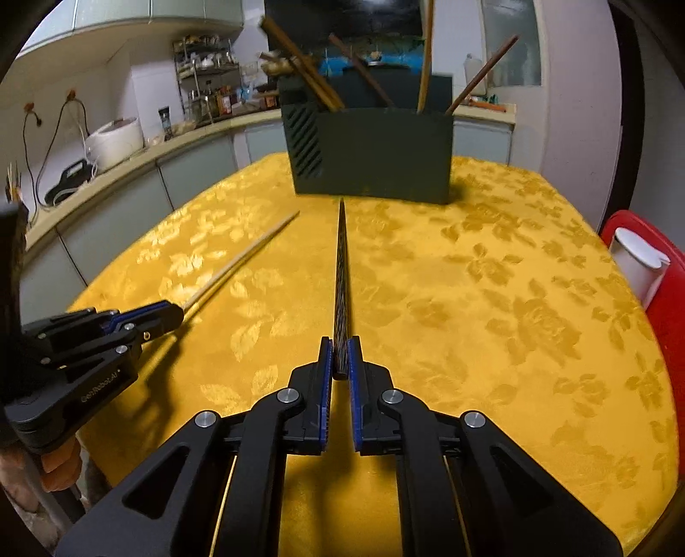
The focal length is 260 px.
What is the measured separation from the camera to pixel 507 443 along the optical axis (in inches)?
1.91

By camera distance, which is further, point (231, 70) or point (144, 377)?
point (231, 70)

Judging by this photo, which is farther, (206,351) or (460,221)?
(460,221)

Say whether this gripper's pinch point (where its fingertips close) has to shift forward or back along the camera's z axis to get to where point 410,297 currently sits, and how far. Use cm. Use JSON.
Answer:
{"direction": "forward", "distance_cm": 5.2}

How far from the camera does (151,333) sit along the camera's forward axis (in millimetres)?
134

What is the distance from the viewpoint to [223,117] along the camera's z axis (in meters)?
1.12

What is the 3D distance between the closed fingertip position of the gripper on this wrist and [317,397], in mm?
54

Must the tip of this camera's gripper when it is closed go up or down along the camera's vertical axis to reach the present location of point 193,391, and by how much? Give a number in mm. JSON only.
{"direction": "down", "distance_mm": 31}

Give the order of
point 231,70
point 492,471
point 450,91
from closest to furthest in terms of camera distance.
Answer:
point 492,471
point 450,91
point 231,70

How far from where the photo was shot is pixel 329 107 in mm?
257

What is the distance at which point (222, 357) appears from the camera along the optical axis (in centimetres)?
15.4

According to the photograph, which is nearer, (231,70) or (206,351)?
(206,351)

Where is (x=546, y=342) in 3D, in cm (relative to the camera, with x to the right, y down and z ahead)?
(13.9, 4.1, 13.4)

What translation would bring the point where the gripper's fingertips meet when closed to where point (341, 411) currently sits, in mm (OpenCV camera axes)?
(0, 29, -7)

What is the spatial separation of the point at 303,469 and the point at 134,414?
119 millimetres

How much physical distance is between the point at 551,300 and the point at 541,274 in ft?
0.11

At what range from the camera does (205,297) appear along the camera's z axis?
0.658 ft

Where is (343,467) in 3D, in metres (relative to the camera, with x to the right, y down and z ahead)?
(0.001, 0.086, 0.100)

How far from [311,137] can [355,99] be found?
76 mm

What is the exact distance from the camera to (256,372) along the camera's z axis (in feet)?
0.47

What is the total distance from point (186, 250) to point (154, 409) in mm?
199

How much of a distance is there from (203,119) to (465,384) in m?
1.54

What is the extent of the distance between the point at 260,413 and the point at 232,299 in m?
0.15

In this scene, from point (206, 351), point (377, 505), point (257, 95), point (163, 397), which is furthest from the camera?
point (257, 95)

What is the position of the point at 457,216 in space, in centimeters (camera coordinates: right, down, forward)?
(13.2, -7.3, 27.0)

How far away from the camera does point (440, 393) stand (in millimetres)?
124

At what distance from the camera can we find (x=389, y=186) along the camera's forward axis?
301mm
